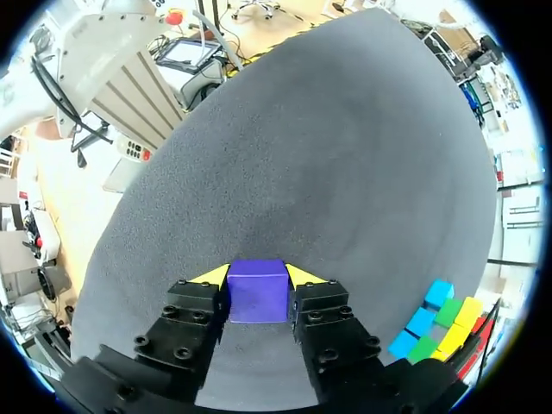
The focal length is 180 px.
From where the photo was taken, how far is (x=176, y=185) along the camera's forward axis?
0.107 meters

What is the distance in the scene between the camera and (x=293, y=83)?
0.387ft

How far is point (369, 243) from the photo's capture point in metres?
0.116

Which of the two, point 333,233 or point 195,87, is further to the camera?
point 195,87

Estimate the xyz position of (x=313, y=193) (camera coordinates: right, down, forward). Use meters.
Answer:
(0.031, -0.005, 0.114)

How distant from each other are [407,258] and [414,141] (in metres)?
0.111

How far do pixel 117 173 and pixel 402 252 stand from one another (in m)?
0.864

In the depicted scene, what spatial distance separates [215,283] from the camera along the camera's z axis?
0.264 feet

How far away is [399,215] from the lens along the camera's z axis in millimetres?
120

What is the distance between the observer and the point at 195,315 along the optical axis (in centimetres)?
6.0

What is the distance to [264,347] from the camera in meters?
0.105

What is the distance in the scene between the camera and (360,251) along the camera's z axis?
11.5cm

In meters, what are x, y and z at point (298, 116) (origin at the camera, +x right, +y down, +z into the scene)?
(0.024, -0.059, 0.116)

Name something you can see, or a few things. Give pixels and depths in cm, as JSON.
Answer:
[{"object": "purple cube", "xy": [258, 291], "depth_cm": 8.3}]

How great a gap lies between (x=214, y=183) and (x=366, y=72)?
0.179 meters

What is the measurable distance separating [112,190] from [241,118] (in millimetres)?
818

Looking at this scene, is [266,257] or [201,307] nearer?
[201,307]
